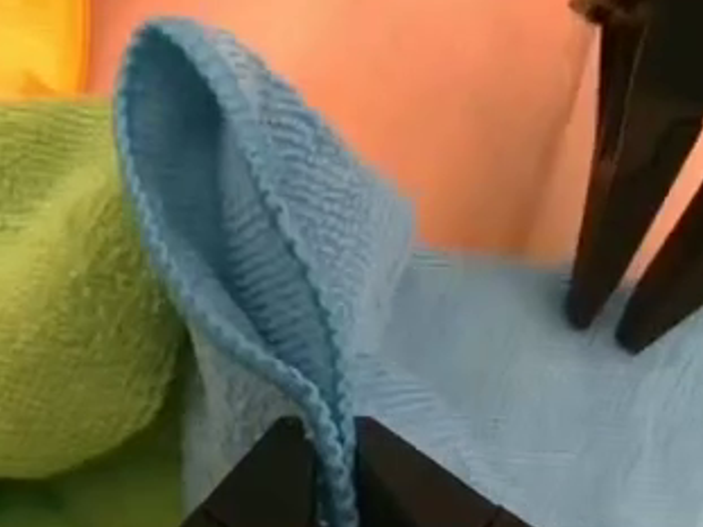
Find the distance between the point at (276, 494) and the camera. Give it in cm. Round it.
Answer:
8
Distance of the point at (652, 310) from camera < 10cm? (yes/no)
Answer:
no
What distance separates the point at (44, 134) from the camera (cm)? Round it.
Answer:
12
